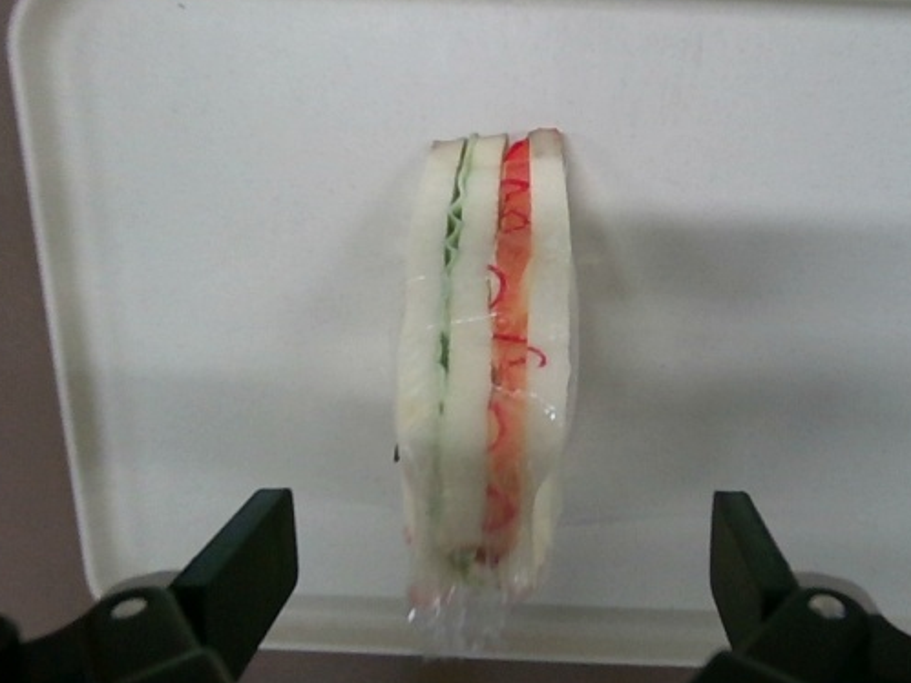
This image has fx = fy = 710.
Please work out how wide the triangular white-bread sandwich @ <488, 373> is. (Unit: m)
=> Roughly 0.050m
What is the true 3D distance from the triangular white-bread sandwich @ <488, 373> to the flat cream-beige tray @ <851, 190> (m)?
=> Roughly 0.149m
